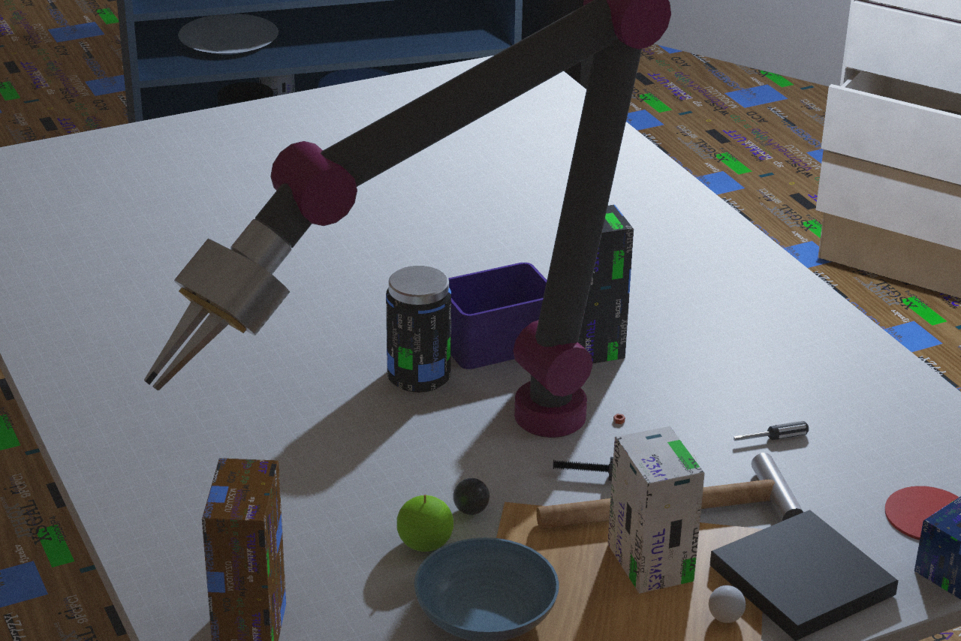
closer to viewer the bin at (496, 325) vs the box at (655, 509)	the box
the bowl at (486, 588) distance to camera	2.04 m
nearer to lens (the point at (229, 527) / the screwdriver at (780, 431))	the point at (229, 527)
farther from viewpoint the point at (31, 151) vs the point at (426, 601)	the point at (31, 151)
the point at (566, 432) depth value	2.28 m
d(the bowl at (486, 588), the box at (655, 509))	0.21 m
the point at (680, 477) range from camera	1.97 m
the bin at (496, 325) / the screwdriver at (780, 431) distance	0.39 m
